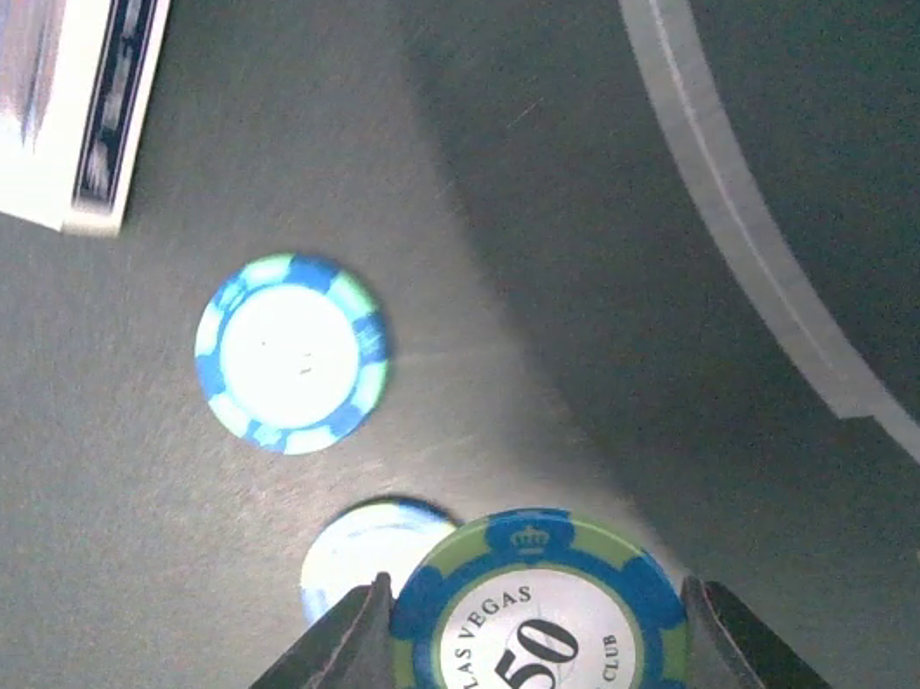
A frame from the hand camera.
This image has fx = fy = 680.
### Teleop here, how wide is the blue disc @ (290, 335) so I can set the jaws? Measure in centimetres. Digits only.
4.1

